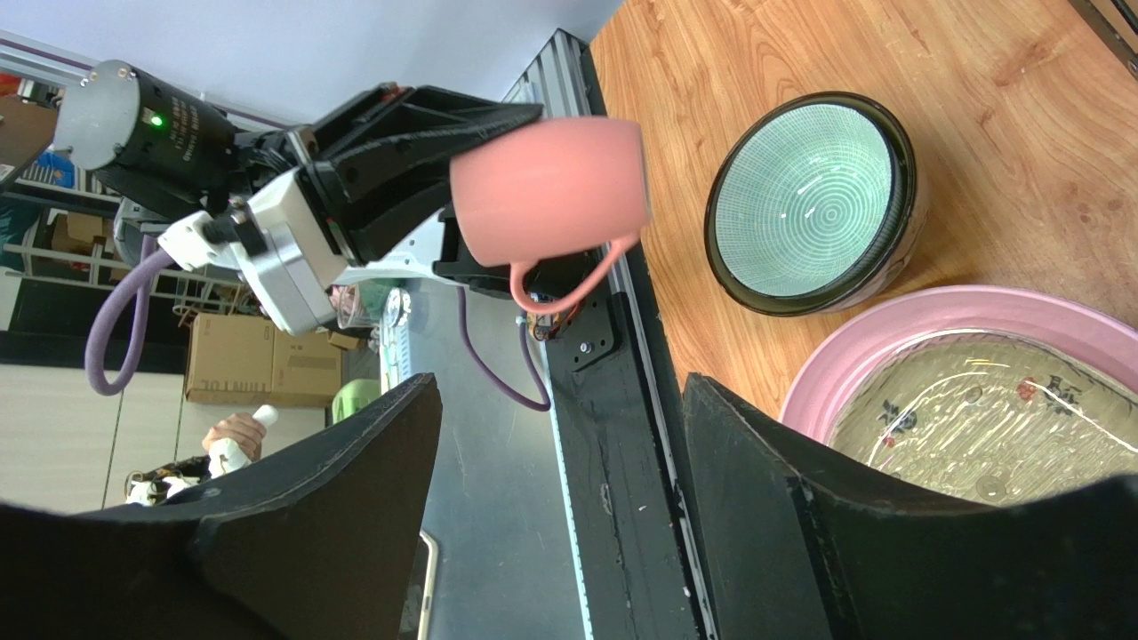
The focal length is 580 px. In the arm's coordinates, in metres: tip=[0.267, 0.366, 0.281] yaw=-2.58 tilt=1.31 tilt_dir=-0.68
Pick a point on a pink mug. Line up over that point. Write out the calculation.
Pink mug: at (551, 183)
Spot straight below the gripper: (930, 431)
Offset right in the image ≈ -0.099 m
Offset up in the image ≈ 0.126 m
Image right, in the arm's axes = (cos(yaw), sin(yaw)) = (cos(-2.58), sin(-2.58)) = (-0.846, -0.533)
Image up, in the arm's axes = (-sin(yaw), cos(yaw)) = (0.533, -0.846)
Move = offset right × image right + offset up × image up = -0.099 × (-0.846, -0.533) + 0.126 × (0.533, -0.846) = (0.151, -0.054) m
Target = tip + move = (0.267, 0.366) + (0.151, -0.054) = (0.418, 0.312) m
Distance to move = √(0.151² + (-0.054)²) = 0.160 m
Lined up before moving (within 0.02 m)? 0.160 ≥ 0.02, so no
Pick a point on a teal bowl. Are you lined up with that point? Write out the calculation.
Teal bowl: at (815, 203)
Spot straight below the gripper: (930, 431)
Offset right in the image ≈ -0.029 m
Offset up in the image ≈ 0.135 m
Image right, in the arm's axes = (cos(yaw), sin(yaw)) = (cos(-2.58), sin(-2.58)) = (-0.846, -0.533)
Image up, in the arm's axes = (-sin(yaw), cos(yaw)) = (0.533, -0.846)
Move = offset right × image right + offset up × image up = -0.029 × (-0.846, -0.533) + 0.135 × (0.533, -0.846) = (0.096, -0.099) m
Target = tip + move = (0.267, 0.366) + (0.096, -0.099) = (0.363, 0.267) m
Distance to move = √(0.096² + (-0.099)²) = 0.138 m
Lined up (within 0.02 m)? 0.138 ≥ 0.02, so no
